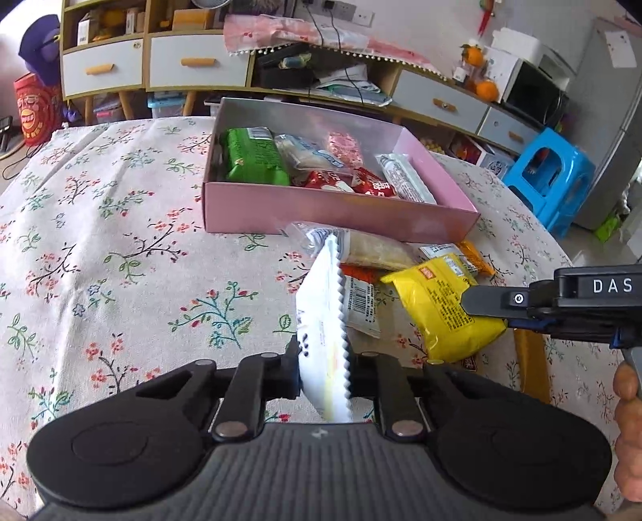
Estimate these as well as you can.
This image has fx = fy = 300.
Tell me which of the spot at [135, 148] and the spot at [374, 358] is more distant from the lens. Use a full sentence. When the spot at [135, 148] and the spot at [374, 358] are compared by camera distance, the farther is the spot at [135, 148].
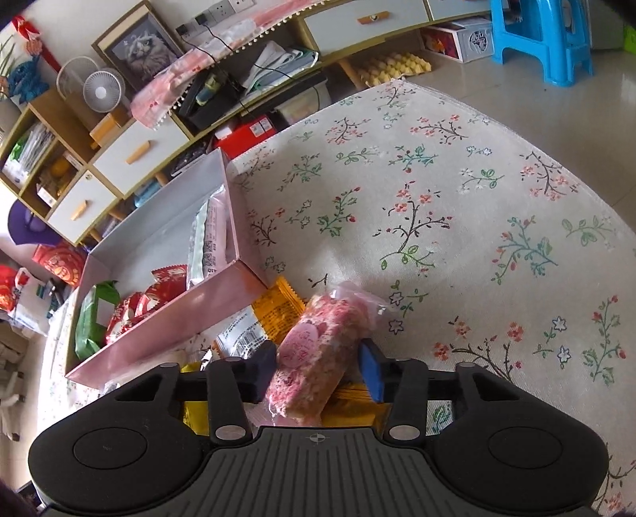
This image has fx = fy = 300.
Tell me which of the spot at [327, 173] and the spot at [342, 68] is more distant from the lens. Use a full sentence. When the spot at [327, 173] and the spot at [342, 68] are compared by camera distance, the farther is the spot at [342, 68].
